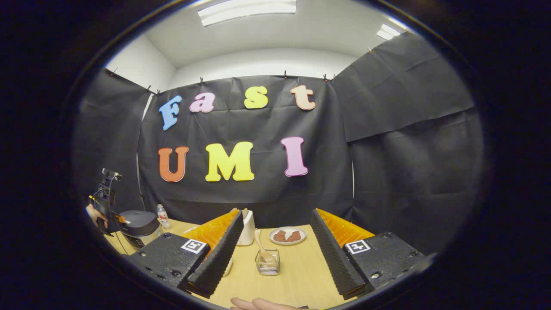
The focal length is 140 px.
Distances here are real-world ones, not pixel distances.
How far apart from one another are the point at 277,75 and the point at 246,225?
54.85 inches

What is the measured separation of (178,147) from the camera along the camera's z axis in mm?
919

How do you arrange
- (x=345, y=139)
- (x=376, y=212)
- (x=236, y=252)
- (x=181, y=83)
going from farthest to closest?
(x=181, y=83) → (x=345, y=139) → (x=376, y=212) → (x=236, y=252)

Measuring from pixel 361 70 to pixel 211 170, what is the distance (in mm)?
1480

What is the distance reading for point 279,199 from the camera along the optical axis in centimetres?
93.6

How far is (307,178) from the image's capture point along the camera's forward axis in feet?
3.206

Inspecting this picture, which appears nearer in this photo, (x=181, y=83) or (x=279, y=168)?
(x=279, y=168)

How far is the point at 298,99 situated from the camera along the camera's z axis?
3.610ft

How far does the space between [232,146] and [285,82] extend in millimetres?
832

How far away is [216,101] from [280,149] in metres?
0.717

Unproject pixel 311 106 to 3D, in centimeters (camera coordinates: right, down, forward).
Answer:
(30.5, -48.6, 109.1)

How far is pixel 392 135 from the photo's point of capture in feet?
1.959

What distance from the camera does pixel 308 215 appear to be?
3.028 ft

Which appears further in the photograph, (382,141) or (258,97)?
(258,97)

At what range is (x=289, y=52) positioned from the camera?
1.319 m

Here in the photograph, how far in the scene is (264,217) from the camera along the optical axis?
35.53 inches

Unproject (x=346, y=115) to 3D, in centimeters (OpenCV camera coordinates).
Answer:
(59.4, -40.2, 101.7)
